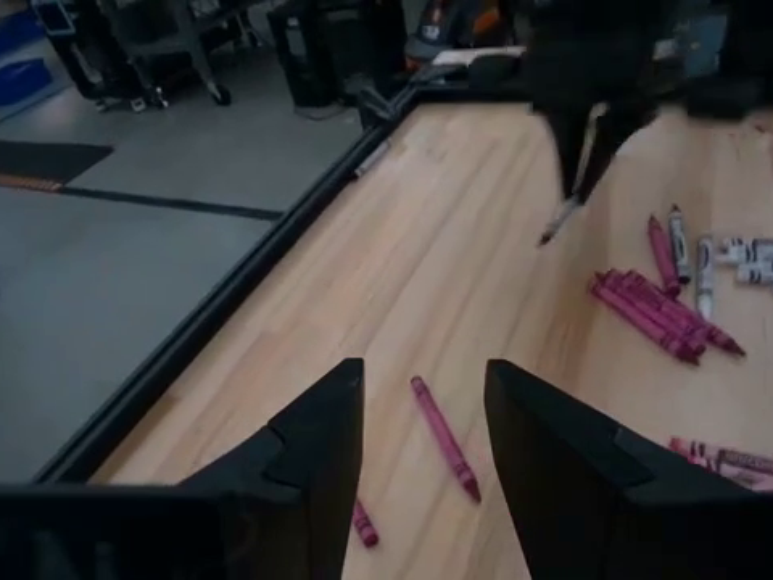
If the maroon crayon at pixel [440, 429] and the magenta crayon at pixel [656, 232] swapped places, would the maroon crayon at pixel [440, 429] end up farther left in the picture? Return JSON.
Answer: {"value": "no"}
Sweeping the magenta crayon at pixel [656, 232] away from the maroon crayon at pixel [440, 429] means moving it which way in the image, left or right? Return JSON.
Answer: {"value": "right"}
